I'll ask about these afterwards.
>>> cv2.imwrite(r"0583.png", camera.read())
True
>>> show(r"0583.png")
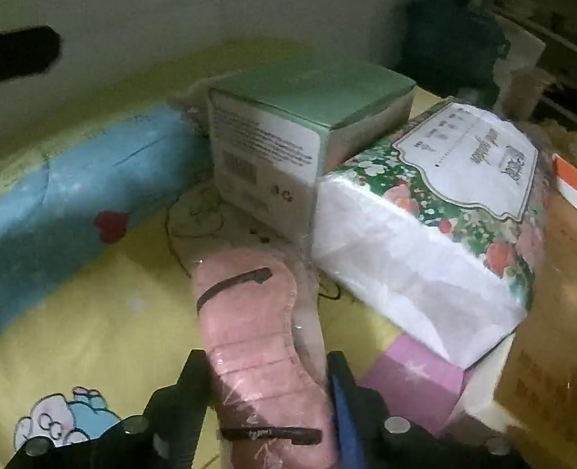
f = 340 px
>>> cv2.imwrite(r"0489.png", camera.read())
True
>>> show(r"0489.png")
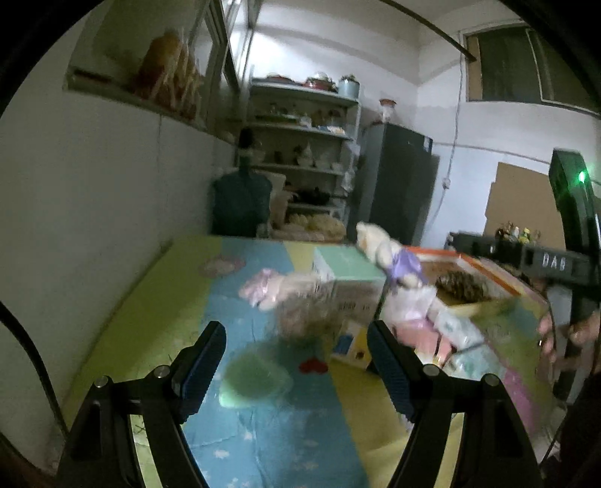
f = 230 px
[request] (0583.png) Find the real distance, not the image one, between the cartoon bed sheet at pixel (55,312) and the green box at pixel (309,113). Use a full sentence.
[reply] The distance of the cartoon bed sheet at pixel (55,312) from the green box at pixel (309,113) is about 5 in.
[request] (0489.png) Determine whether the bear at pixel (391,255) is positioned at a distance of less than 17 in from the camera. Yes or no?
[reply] yes
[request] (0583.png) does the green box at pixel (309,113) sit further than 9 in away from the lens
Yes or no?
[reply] no
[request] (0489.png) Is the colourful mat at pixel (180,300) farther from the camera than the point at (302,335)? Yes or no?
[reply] yes
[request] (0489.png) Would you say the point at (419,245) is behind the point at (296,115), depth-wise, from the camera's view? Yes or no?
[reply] yes
